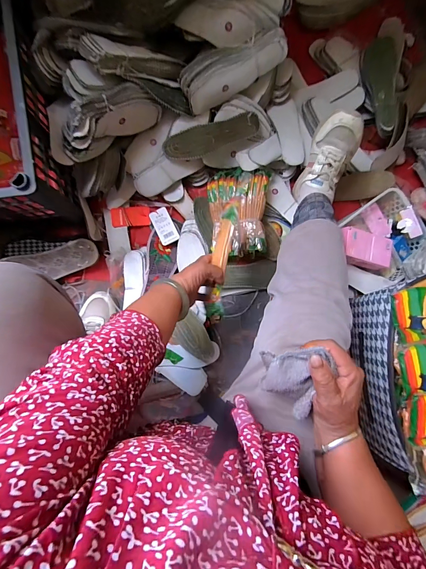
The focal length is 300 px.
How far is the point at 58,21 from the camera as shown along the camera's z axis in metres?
0.550

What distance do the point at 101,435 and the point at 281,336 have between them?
0.276 meters

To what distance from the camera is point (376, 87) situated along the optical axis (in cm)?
71.4

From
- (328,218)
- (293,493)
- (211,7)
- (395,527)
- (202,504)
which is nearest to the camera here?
(202,504)

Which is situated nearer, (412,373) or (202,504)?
(202,504)

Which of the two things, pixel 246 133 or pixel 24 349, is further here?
pixel 246 133

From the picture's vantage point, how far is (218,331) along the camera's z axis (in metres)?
0.770

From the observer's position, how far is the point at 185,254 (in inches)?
28.15

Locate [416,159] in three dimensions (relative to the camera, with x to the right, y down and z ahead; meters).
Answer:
(0.526, -0.322, 0.773)

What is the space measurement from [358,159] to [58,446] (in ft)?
2.671

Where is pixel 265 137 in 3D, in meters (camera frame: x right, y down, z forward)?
(0.128, -0.356, 0.725)

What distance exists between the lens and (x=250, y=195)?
0.680 m

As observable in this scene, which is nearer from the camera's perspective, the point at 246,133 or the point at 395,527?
the point at 395,527

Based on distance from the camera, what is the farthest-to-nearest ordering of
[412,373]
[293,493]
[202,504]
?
[412,373], [293,493], [202,504]

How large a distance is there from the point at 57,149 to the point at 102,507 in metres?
0.617

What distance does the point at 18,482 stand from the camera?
16.0 cm

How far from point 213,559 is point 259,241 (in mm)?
589

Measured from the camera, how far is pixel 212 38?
656 millimetres

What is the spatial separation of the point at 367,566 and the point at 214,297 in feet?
1.266

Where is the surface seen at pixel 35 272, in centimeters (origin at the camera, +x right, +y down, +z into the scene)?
(-21.1, -1.4, 35.6)

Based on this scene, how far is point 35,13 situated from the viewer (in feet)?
1.968

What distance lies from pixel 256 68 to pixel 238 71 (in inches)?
2.03

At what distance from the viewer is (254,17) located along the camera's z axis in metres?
0.621
